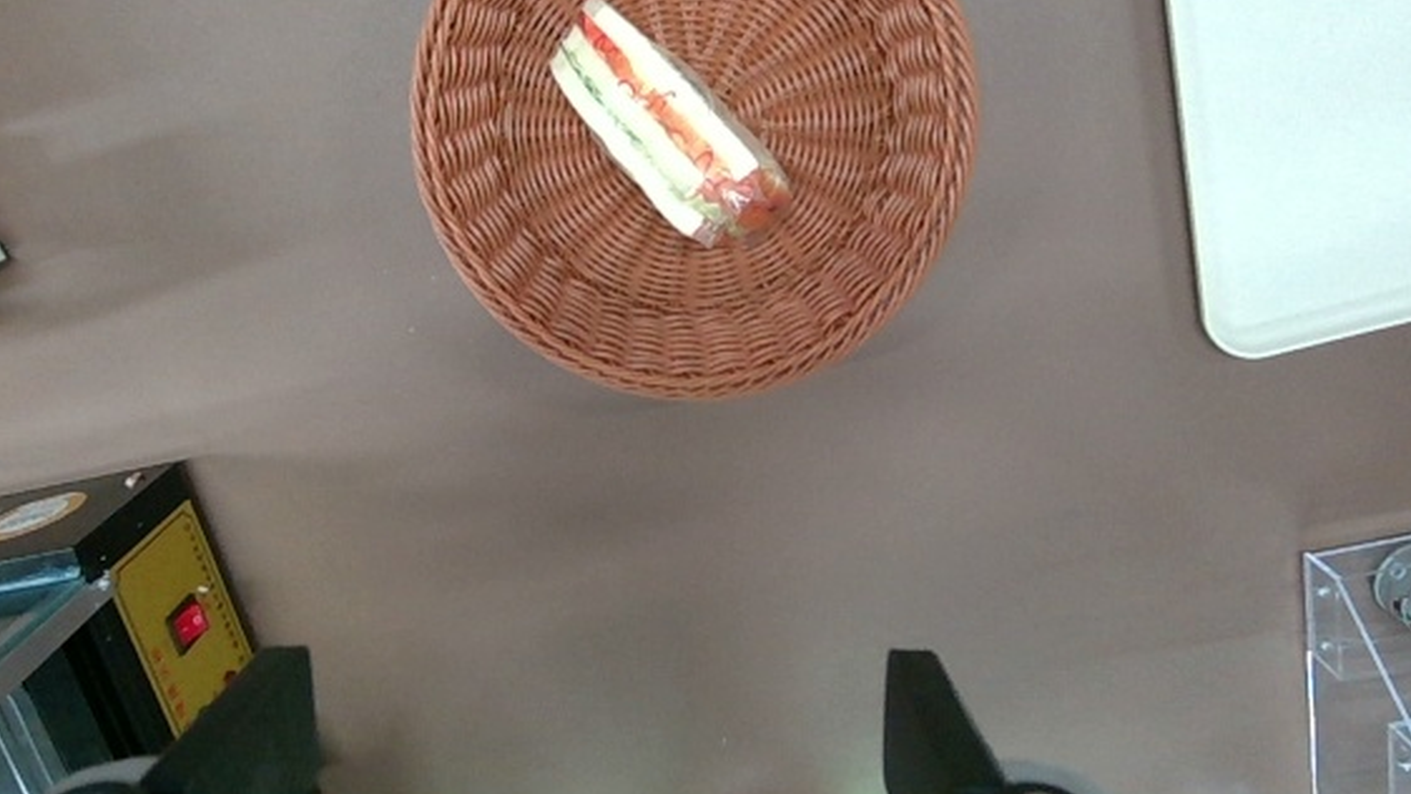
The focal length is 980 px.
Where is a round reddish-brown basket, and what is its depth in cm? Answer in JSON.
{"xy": [500, 66], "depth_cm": 53.4}
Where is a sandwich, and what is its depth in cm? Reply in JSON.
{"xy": [669, 124], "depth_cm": 45.8}
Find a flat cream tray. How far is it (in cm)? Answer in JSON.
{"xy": [1339, 89], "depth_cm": 54.3}
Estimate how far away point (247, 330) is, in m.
0.60
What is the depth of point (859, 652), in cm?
65.9
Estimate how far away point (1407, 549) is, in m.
0.62
